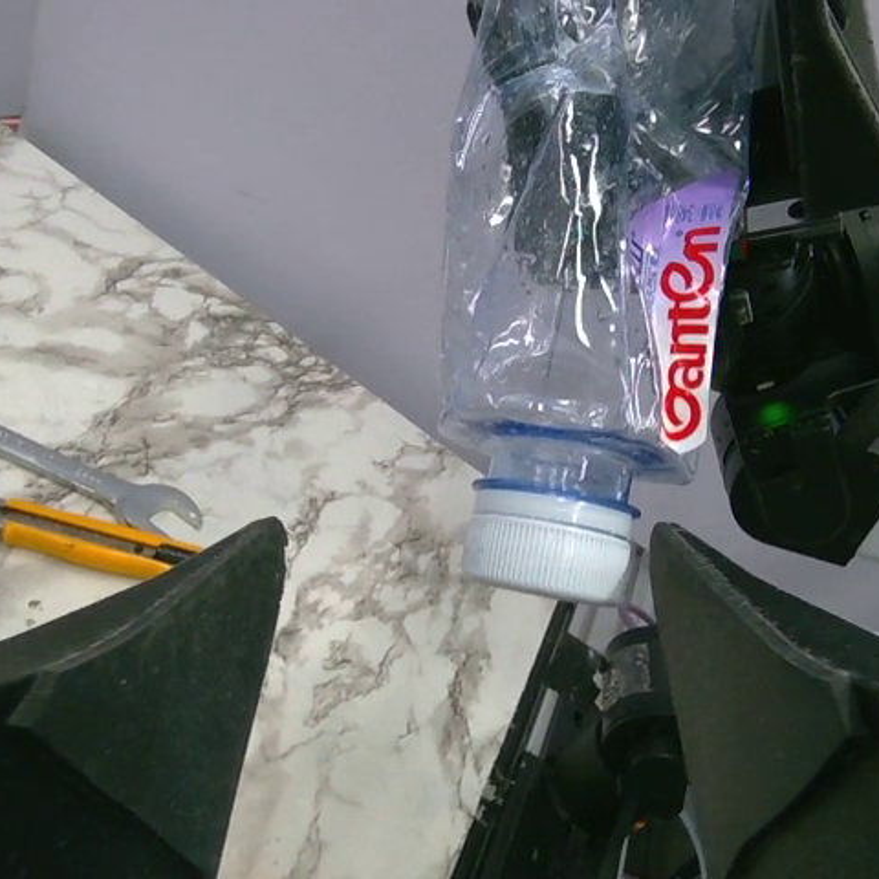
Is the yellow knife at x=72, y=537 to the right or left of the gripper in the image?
left
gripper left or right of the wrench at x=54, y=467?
right
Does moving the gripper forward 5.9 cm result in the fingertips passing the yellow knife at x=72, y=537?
no
